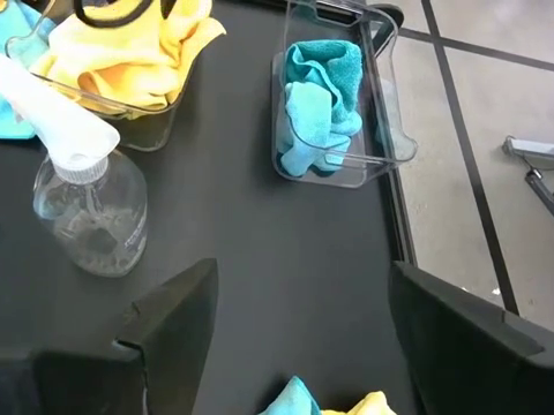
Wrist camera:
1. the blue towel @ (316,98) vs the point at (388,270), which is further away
Comparing the point at (388,270) and the blue towel @ (316,98), the more distant object is the point at (388,270).
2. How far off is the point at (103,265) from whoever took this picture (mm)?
The depth of the point at (103,265) is 371 mm.
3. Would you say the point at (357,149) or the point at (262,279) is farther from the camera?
Comparing the point at (262,279) and the point at (357,149), the more distant object is the point at (357,149).
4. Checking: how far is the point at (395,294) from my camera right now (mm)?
From where the picture was taken, the point at (395,294) is about 102 mm away.
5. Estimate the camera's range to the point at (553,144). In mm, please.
The point at (553,144) has a depth from the camera of 2128 mm.
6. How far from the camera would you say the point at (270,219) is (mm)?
The z-distance from the camera to the point at (270,219) is 493 mm.
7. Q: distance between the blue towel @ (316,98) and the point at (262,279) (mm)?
A straight line from the blue towel @ (316,98) to the point at (262,279) would be 226 mm long.
